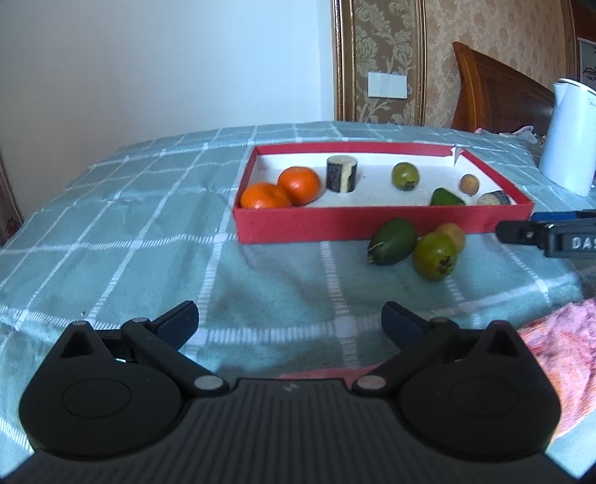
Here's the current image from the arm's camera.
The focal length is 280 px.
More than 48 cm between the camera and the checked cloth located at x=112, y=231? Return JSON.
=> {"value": false}
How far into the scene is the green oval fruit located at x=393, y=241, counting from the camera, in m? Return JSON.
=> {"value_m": 0.190}
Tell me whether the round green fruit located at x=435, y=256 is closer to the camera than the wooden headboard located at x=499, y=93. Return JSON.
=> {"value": true}
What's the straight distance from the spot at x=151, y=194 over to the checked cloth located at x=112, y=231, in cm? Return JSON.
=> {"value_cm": 9.1}
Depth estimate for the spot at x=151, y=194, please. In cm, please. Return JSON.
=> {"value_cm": 33.4}
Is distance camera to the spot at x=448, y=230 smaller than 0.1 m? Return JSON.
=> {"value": false}
